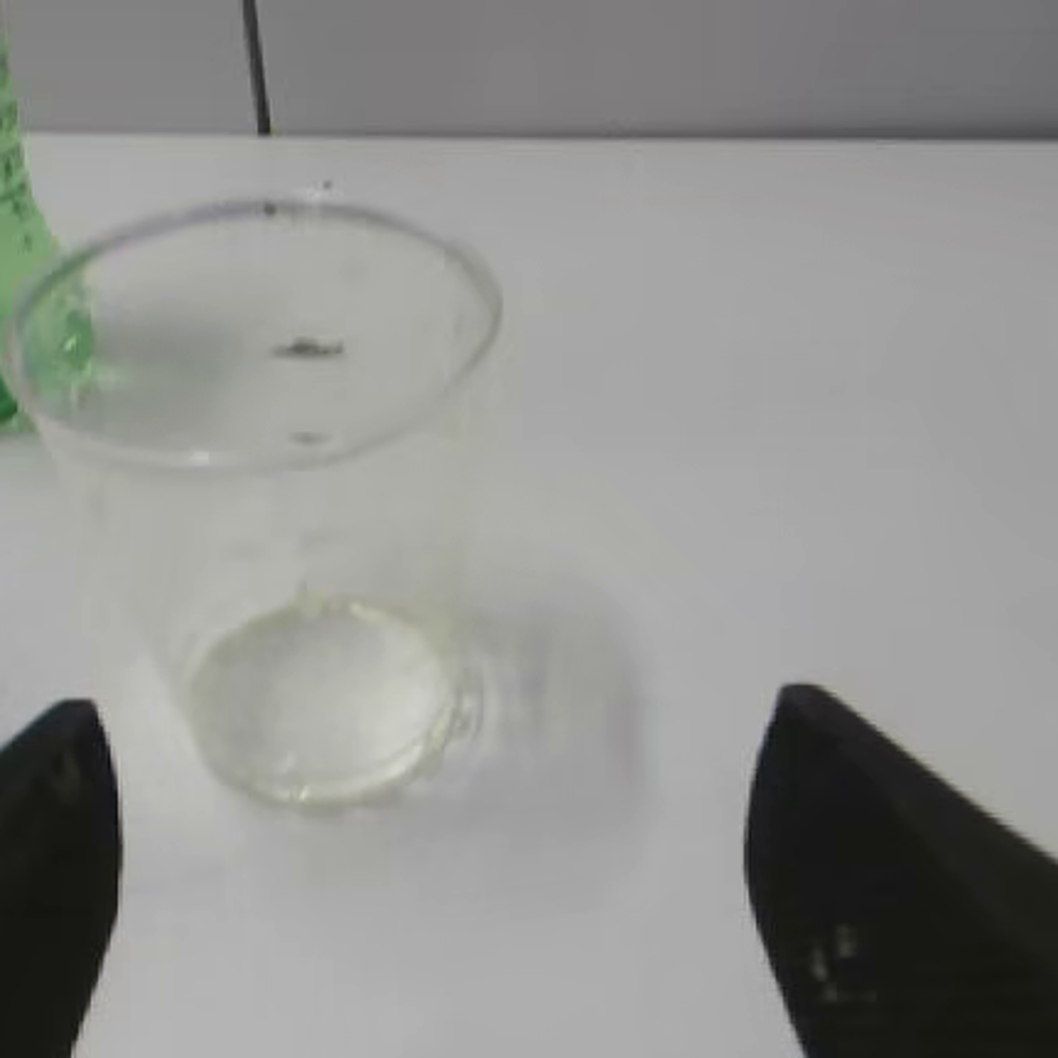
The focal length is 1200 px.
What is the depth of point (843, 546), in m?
0.271
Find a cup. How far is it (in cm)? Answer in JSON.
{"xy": [244, 374], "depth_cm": 22.3}
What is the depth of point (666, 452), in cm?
29.6
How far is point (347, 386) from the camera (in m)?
0.225
